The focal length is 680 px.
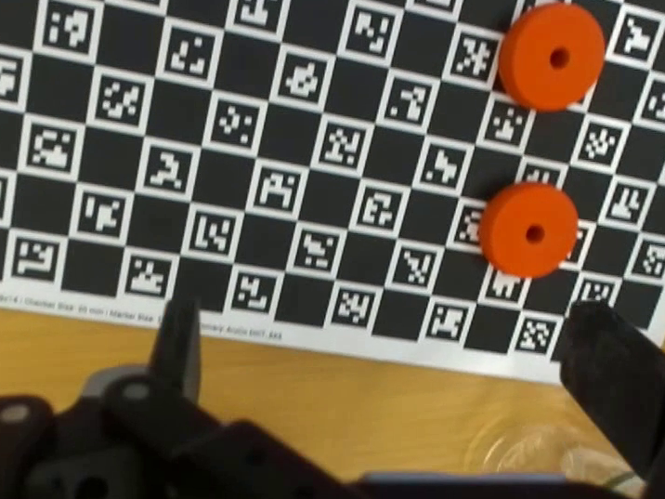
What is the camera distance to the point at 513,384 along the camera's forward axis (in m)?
0.304

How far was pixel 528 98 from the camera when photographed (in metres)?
0.249

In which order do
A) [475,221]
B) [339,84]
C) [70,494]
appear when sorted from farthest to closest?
[475,221]
[339,84]
[70,494]

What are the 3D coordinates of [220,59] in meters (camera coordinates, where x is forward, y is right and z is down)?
(0.228, -0.038, -0.065)

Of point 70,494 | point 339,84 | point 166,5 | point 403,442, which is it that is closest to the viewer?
point 70,494

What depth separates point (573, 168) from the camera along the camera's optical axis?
27.4cm

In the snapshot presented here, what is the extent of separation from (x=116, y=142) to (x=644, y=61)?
0.197m

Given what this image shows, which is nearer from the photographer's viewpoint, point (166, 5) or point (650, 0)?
point (166, 5)

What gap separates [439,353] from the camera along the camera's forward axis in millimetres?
284

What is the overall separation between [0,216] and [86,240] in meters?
0.030

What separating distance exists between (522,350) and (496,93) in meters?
0.107

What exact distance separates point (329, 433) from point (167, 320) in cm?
16.3

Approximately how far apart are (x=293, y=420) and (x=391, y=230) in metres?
0.088

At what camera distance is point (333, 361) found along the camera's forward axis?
27.9cm

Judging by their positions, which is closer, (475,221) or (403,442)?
(475,221)

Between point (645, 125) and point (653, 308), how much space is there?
3.08 inches

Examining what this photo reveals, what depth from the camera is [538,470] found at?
288 millimetres

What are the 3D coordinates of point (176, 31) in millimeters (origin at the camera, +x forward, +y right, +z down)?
(221, -52, -73)

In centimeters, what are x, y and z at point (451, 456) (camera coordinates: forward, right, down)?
(30.5, 5.1, 8.9)

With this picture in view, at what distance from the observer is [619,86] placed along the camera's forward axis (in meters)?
0.268

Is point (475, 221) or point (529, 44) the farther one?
point (475, 221)

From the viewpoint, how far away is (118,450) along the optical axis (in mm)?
108

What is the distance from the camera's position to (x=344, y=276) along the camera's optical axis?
0.263 meters
